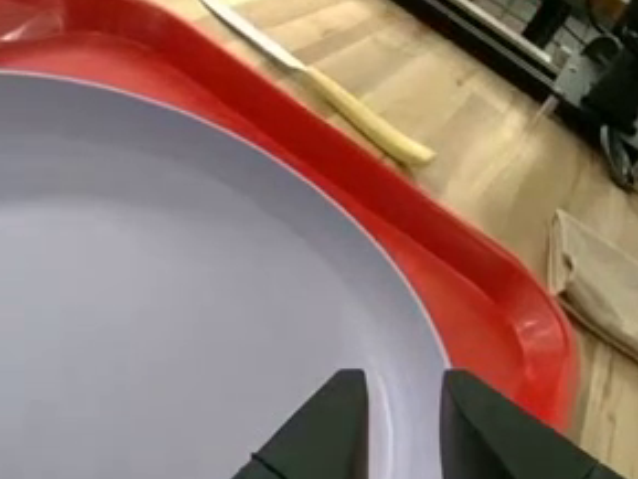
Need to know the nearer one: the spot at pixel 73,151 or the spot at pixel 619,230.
The spot at pixel 73,151, I think.
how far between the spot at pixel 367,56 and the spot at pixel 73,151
~34.5 cm
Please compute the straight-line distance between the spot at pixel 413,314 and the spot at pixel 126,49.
Roughly 24.2 cm.
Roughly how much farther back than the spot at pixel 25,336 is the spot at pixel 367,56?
The gap is 35.6 cm.
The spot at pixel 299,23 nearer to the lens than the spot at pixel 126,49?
Nope.
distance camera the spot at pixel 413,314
29.9 cm.
